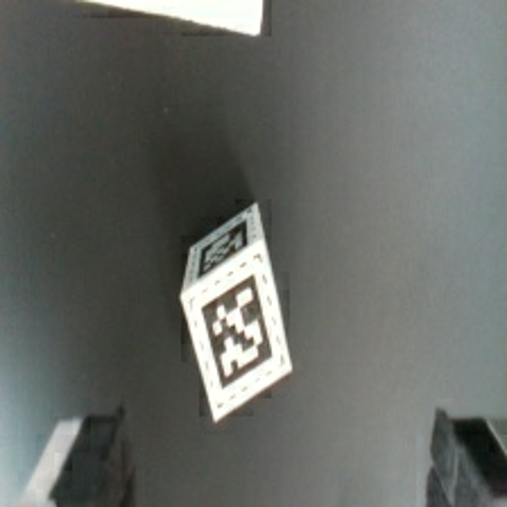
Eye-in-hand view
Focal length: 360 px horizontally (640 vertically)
the white tagged block at (229, 297) real width	0.03 metres
lens-to-white tagged block at (229, 297) distance	0.12 metres
